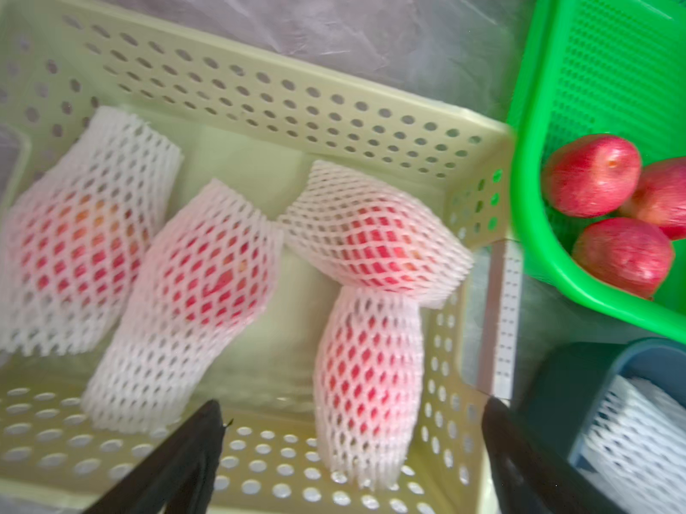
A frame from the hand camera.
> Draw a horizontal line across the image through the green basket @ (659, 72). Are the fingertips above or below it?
below
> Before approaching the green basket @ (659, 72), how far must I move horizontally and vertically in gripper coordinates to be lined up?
right by 315 millimeters / up by 110 millimeters
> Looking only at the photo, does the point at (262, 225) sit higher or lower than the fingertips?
higher
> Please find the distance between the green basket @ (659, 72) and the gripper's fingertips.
435 millimeters
